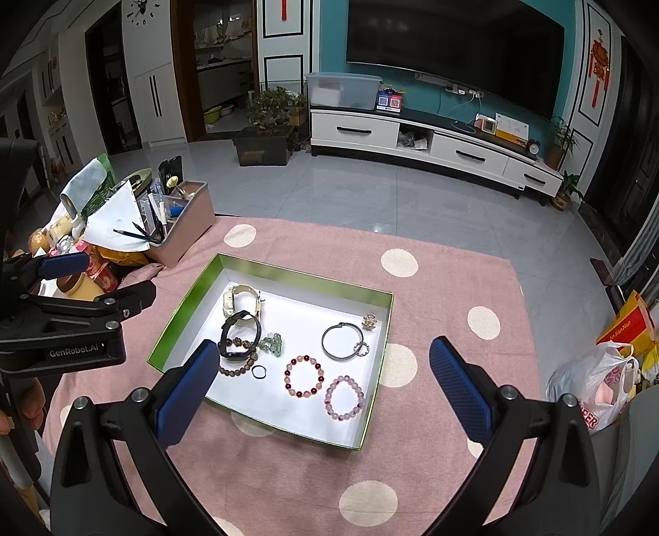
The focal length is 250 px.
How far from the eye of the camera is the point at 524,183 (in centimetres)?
142.1

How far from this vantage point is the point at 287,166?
1648 mm

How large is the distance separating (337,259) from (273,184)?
118.0cm

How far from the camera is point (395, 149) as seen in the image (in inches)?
61.90

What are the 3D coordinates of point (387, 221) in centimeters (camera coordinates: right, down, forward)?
(31.5, -23.8, 126.3)

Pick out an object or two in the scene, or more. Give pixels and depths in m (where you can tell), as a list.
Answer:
- gold brooch (370,320): 0.362 m
- red bead bracelet (305,376)
- small black ring (258,371)
- silver bangle (344,349)
- green charm (273,345): 0.338 m
- brown bead bracelet (236,372)

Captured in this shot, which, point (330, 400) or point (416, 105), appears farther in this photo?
point (416, 105)

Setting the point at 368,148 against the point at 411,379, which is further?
the point at 368,148

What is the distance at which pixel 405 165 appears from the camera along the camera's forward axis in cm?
167.0

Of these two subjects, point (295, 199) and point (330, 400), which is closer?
point (330, 400)

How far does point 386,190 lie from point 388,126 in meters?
0.47

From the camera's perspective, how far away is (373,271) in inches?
17.85

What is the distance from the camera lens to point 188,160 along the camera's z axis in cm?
183.7

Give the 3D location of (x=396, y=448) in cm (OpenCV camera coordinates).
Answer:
(9.0, 23.1, 25.5)

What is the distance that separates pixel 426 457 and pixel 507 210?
5.830 ft

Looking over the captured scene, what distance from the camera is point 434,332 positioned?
1.206ft

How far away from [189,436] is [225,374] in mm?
111

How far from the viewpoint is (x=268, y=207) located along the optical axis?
4.362ft
